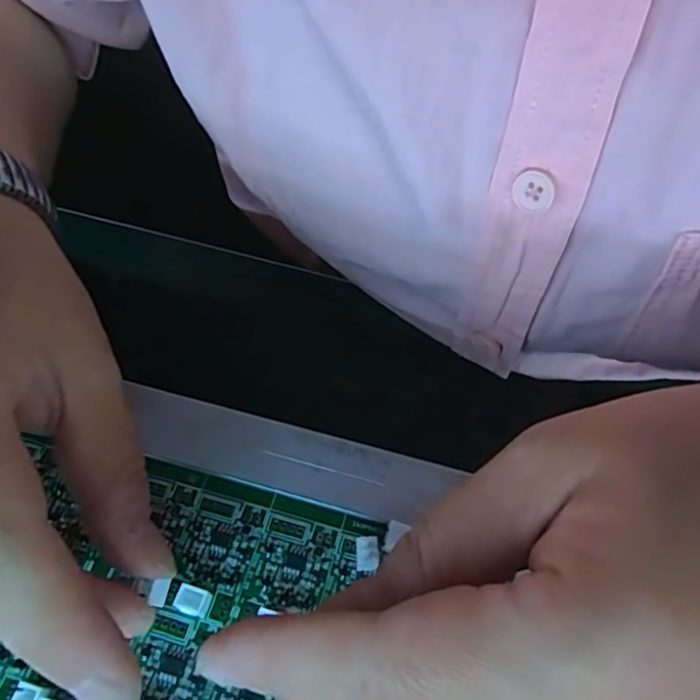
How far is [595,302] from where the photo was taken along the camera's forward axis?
18.7 cm

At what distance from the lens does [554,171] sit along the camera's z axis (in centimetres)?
16.2

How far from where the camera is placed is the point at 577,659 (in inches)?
3.12

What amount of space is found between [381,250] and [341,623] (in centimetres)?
13.6

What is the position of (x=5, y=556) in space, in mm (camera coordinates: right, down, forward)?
(-62, 37, 104)

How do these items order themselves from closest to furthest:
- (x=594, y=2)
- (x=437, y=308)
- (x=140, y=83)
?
(x=594, y=2), (x=437, y=308), (x=140, y=83)

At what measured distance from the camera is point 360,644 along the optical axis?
9.5 cm

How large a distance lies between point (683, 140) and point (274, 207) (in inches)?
5.46

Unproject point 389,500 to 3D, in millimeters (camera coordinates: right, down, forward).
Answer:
(12, 45, 171)

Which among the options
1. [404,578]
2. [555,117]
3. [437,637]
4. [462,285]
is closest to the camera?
[437,637]

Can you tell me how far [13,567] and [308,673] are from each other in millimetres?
57

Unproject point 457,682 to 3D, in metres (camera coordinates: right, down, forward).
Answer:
(0.016, 0.049, 0.084)

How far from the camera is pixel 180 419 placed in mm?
179

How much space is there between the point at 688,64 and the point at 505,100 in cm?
4.3

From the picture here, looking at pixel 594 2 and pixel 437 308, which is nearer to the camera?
pixel 594 2

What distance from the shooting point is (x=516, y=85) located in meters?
0.153

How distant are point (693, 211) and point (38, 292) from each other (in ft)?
0.553

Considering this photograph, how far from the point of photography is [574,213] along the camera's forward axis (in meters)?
0.167

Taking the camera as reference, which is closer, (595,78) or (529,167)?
(595,78)

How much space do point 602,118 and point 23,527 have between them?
0.162 metres

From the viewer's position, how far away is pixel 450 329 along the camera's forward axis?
229 mm

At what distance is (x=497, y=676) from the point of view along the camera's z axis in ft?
0.273
